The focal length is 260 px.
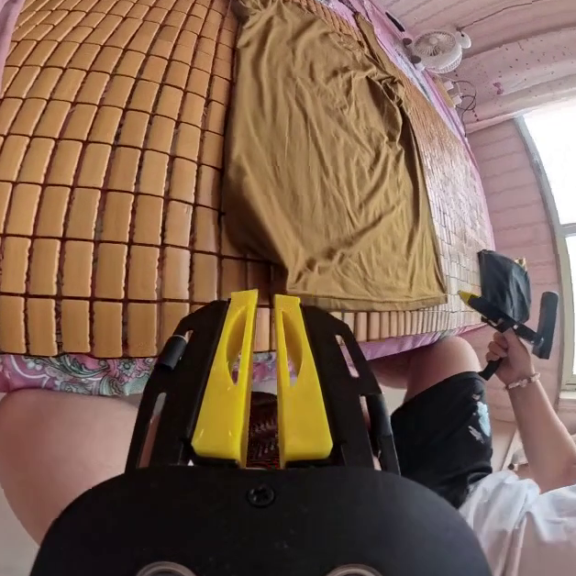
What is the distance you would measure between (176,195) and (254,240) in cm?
8.8

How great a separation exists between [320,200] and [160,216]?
0.680ft

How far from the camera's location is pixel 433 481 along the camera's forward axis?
1.055ft

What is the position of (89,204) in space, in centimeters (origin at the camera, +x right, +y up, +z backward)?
(-16.2, 7.0, -16.7)

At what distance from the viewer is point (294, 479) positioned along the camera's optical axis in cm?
4.8

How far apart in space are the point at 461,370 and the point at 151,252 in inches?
25.65

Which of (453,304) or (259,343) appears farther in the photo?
(453,304)

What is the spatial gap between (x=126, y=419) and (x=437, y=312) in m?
0.60

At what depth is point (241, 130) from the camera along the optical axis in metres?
0.26

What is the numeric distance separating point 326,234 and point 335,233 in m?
0.02

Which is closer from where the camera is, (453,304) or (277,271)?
(277,271)

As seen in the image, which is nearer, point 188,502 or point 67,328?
point 188,502

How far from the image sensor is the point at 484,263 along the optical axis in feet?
2.82

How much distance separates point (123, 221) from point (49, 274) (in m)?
0.07

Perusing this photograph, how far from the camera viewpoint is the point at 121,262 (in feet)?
0.59

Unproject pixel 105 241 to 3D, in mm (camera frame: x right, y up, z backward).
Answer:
(-147, 38, -174)

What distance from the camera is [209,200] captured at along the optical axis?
0.24 metres

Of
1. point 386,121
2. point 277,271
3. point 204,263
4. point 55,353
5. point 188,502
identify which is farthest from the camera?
point 386,121

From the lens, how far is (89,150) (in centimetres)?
16.6

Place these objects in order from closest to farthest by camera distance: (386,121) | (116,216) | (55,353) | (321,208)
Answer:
1. (55,353)
2. (116,216)
3. (321,208)
4. (386,121)

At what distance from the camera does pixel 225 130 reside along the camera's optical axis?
0.26 metres

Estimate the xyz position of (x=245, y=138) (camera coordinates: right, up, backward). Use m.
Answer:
(-0.047, 0.171, -0.266)

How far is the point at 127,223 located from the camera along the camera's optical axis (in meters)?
0.18
